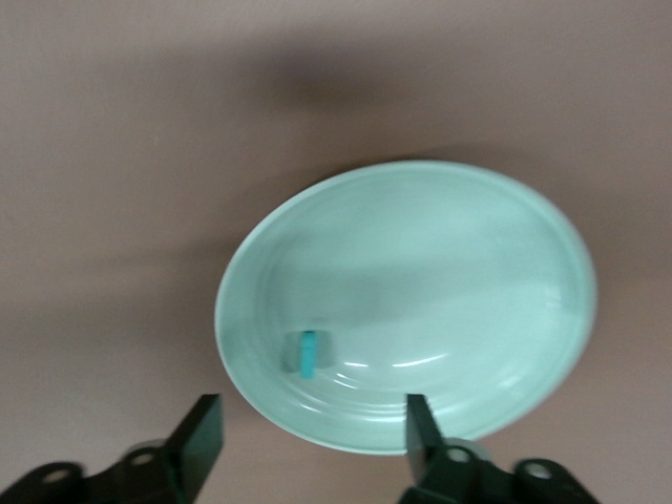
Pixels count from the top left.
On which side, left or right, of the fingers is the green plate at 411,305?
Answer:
Hmm, right.
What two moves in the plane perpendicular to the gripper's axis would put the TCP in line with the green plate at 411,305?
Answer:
Shift 5.2 cm right and 2.8 cm up.
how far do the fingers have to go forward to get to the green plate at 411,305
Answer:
Still 7.4 cm.
